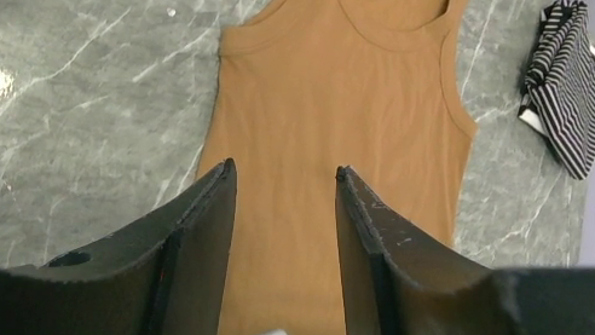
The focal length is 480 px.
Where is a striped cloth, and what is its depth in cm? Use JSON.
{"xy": [570, 94], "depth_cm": 70.1}
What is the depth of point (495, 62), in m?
0.667
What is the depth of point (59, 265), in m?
0.071
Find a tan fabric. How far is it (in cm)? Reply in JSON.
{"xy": [339, 76], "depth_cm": 49.8}
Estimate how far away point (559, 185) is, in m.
0.770
